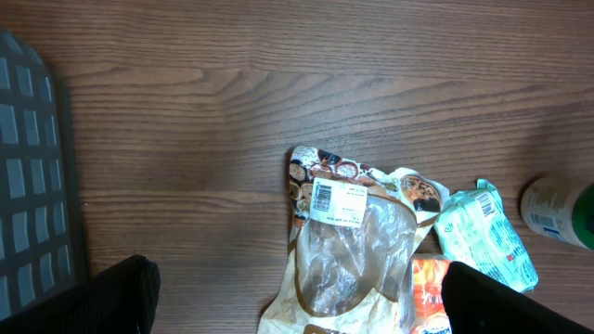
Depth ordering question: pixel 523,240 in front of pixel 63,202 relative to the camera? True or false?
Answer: False
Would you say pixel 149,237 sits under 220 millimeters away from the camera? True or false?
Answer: False
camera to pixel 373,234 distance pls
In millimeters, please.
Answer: 273 millimeters
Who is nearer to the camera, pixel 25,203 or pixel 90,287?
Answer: Pixel 90,287
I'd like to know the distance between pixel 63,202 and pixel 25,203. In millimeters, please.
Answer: 51 millimeters
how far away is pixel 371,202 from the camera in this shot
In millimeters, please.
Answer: 270 millimeters
